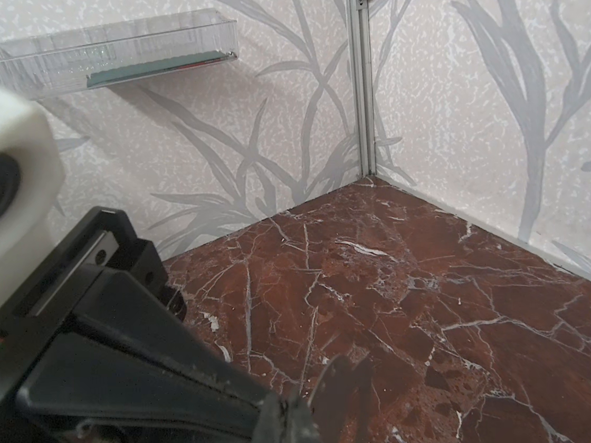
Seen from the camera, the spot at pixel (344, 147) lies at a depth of 88.5 cm.
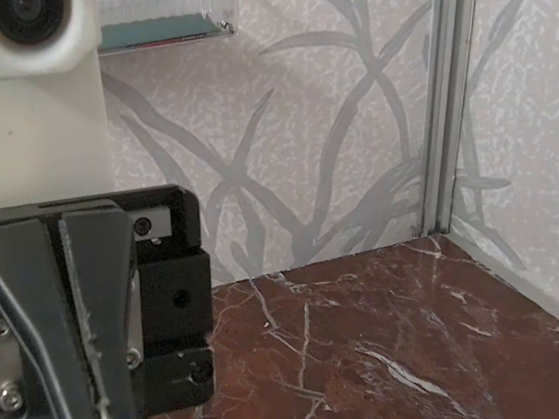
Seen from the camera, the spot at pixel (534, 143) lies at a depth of 74.1 cm.
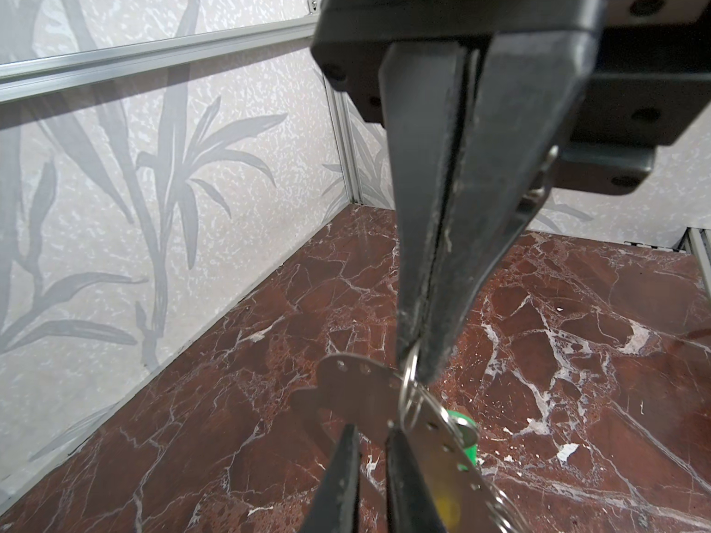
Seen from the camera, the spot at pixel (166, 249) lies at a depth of 53.7 cm.
